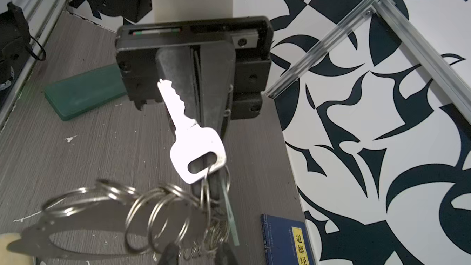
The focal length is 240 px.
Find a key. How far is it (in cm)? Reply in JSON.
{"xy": [196, 147], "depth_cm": 11.0}
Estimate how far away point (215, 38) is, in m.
0.140
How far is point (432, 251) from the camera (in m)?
0.445
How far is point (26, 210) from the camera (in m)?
0.355
